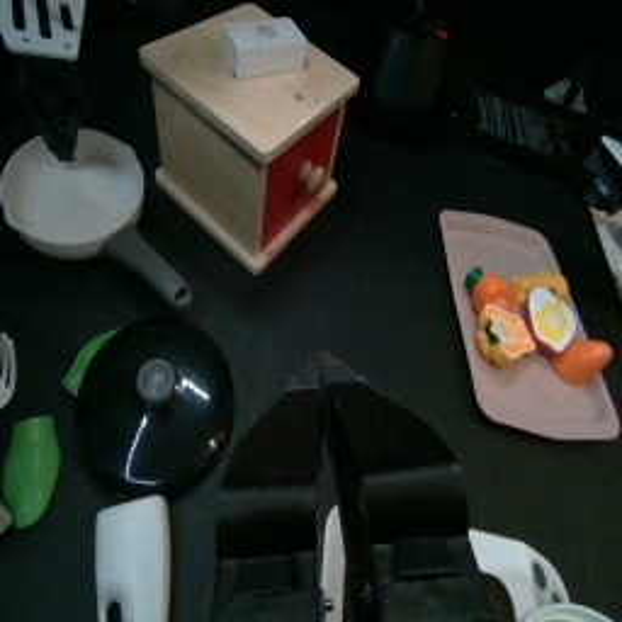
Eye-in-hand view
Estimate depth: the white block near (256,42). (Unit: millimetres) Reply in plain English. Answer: Somewhere near 361 millimetres.
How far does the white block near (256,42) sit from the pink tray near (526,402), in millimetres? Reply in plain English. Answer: Roughly 381 millimetres in a straight line.
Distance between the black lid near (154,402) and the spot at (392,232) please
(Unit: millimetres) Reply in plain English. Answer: Approximately 317 millimetres.
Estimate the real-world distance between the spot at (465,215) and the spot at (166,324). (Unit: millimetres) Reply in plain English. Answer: Roughly 388 millimetres.
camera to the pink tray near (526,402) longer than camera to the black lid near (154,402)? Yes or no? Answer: Yes.
